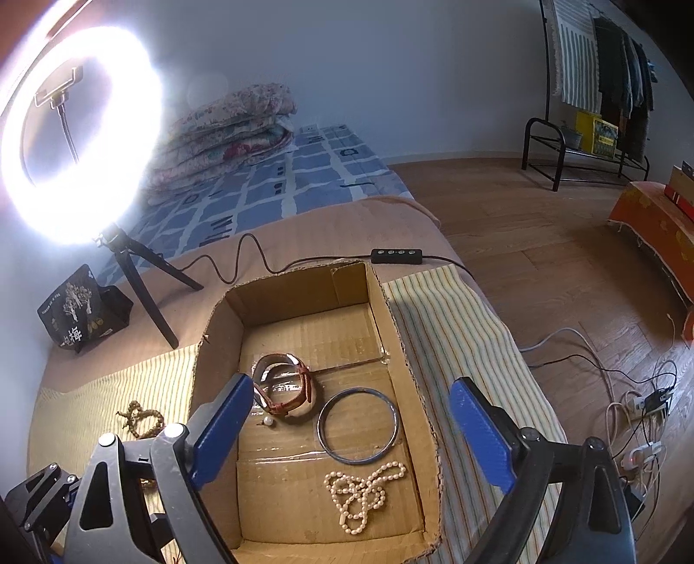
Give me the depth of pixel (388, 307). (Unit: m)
0.22 m.
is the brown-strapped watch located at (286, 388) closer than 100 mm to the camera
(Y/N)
N.
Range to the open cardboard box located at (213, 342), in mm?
240 mm.
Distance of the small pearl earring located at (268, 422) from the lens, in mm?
223 mm.
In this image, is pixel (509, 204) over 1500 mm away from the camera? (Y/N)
N.
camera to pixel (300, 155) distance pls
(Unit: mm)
864 mm.
